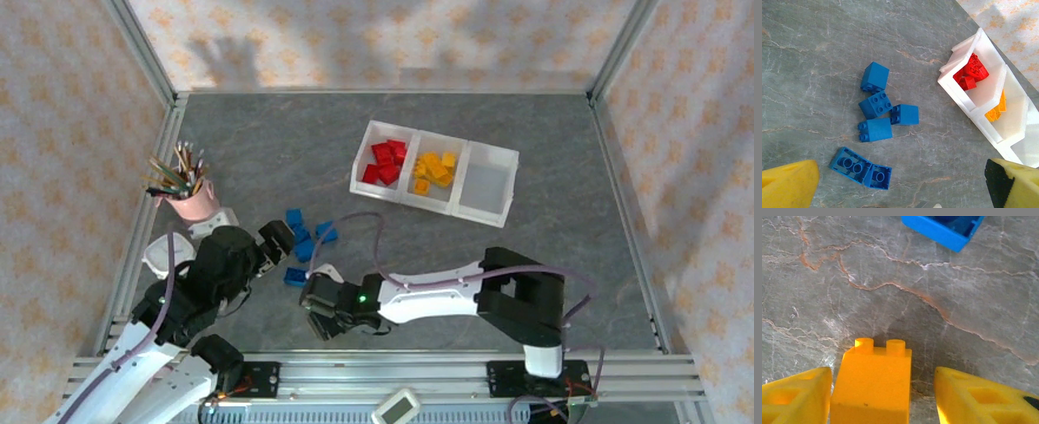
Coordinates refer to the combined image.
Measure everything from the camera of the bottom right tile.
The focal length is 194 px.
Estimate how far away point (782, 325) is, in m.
0.114
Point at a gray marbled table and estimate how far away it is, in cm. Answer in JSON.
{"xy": [796, 285], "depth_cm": 11.2}
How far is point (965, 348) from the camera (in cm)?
9.6
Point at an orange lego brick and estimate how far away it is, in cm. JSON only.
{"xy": [871, 389], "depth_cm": 7.9}
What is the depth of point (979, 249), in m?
0.094
